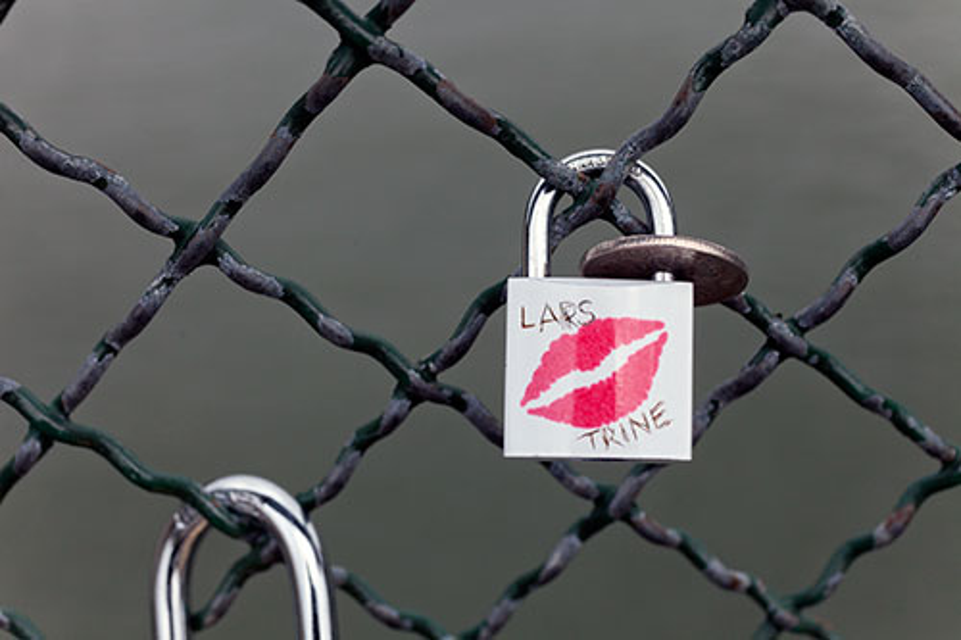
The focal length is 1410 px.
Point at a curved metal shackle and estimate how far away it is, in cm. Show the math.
Pixel: (592, 168)
Endpoints: (525, 229), (662, 181)
Span in the image = √((662 - 525)² + (229 - 181)²) = 145 px
Physical span ≈ 3.2 cm
Distance from the camera = focal length × physical span / span in the image = 1410 × 3.2 / 145 = 31.1 cm
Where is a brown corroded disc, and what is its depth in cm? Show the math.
Pixel: (671, 260)
Endpoints: (585, 254), (746, 273)
Span in the image = √((746 - 585)² + (273 - 254)²) = 162 px
Physical span ≈ 3.4 cm
Distance from the camera = focal length × physical span / span in the image = 1410 × 3.4 / 162 = 29.6 cm
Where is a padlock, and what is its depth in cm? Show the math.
Pixel: (608, 335)
Endpoints: (573, 454), (654, 173)
Span in the image = √((654 - 573)² + (454 - 173)²) = 292 px
Physical span ≈ 6.0 cm
Distance from the camera = focal length × physical span / span in the image = 1410 × 6.0 / 292 = 29.0 cm
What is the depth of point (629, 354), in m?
0.29
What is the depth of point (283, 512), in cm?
25.9
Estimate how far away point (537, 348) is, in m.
0.29
